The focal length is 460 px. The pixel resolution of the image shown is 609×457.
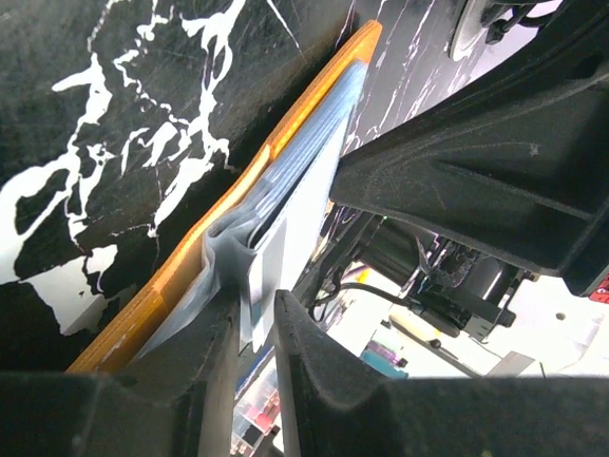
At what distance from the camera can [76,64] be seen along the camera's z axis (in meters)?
0.055

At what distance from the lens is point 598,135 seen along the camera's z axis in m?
0.140

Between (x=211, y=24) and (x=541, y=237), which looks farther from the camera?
(x=541, y=237)

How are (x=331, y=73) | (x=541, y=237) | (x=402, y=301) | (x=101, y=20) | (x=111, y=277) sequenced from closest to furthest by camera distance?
(x=101, y=20) < (x=111, y=277) < (x=331, y=73) < (x=541, y=237) < (x=402, y=301)

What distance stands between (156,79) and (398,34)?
0.134 metres

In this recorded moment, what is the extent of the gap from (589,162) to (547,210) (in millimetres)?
19

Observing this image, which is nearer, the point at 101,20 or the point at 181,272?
the point at 101,20

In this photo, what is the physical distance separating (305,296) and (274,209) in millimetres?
286

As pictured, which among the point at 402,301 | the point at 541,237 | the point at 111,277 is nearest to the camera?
the point at 111,277

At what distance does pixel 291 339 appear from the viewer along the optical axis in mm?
95

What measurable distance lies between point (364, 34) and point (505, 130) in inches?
2.04

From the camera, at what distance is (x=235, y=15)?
7.9cm

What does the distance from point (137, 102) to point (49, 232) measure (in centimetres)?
2.4

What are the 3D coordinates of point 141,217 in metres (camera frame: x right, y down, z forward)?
(-0.033, -0.002, 0.089)

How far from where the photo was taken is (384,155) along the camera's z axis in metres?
0.154

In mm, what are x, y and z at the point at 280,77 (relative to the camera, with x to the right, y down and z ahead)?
(-6, -36, 109)

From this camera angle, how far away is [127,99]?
67mm

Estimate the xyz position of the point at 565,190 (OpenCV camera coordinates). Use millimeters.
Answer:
(81, -12, 150)

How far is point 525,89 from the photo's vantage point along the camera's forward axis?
13.7 centimetres

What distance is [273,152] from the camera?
0.120 metres

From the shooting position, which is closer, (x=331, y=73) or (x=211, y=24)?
(x=211, y=24)

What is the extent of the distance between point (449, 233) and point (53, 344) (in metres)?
0.128

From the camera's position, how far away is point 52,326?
0.267 ft
